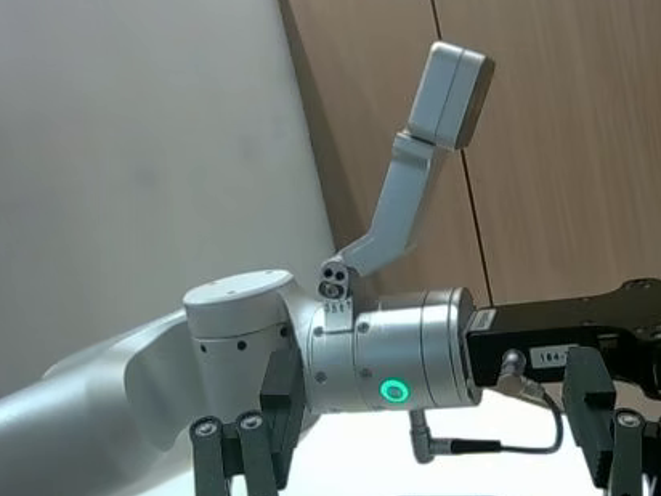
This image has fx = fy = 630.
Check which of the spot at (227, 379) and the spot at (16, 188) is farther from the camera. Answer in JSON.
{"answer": "spot at (16, 188)"}
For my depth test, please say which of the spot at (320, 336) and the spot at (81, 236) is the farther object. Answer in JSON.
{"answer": "spot at (81, 236)"}
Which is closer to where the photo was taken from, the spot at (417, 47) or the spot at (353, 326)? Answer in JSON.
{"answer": "spot at (353, 326)"}
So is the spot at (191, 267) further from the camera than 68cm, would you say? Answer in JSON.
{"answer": true}
